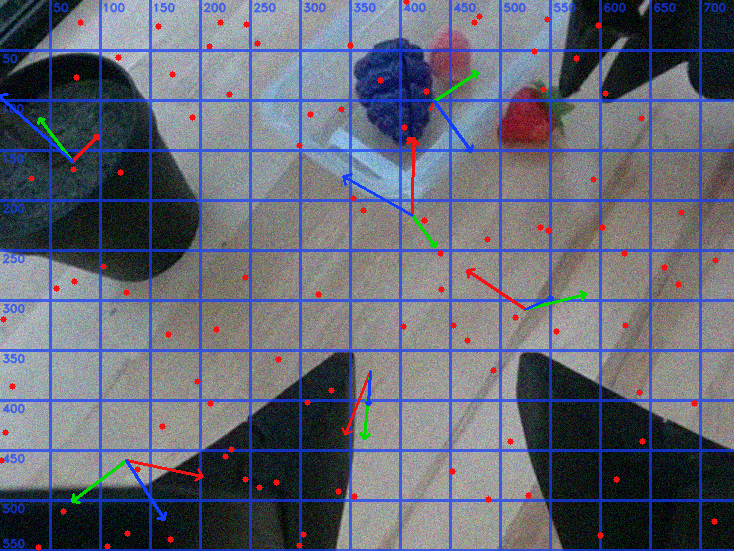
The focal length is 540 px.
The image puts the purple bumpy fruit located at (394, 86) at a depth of 32.1 cm.
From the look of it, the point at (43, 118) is 31.4 cm from the camera.
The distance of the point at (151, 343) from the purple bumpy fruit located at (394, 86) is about 21.6 cm.
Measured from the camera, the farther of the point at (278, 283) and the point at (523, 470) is the point at (278, 283).
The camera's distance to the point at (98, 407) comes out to 32.7 cm.
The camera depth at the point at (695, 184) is 29.6 cm.
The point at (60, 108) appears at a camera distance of 31.4 cm.
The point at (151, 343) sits 33.7 cm from the camera.
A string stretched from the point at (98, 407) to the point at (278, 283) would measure 13.1 cm.
